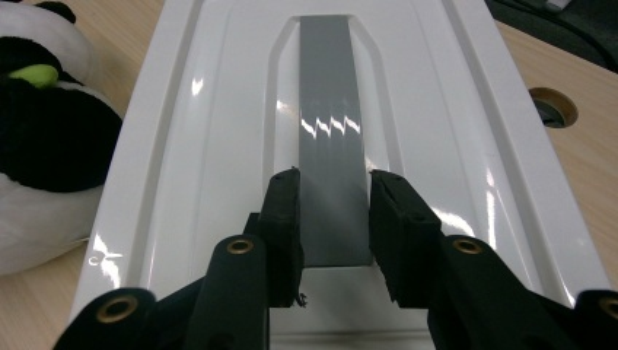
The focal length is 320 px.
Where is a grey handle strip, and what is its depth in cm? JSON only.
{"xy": [330, 110], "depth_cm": 16.8}
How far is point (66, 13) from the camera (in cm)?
27.3
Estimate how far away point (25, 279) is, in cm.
23.2
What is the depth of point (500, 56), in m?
0.178
